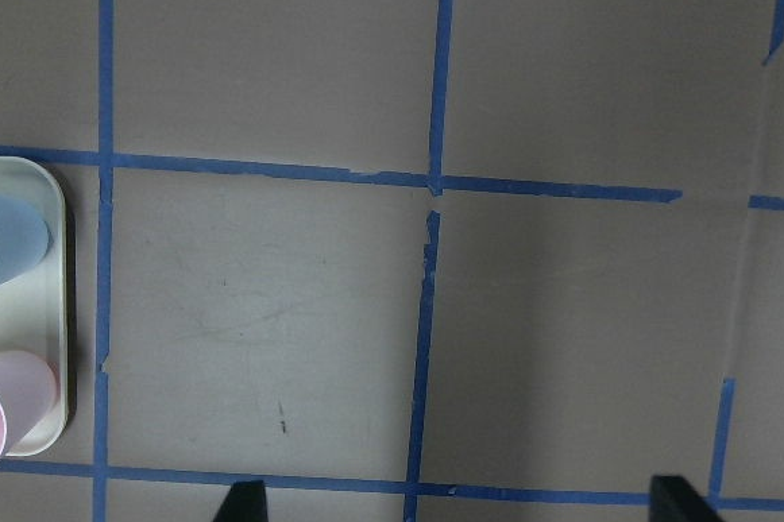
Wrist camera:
> How long is a straight line from the fingertips to the cup near column 14, row 385? Answer in a sentence.
The distance from the fingertips to the cup near column 14, row 385 is 37.0 centimeters.
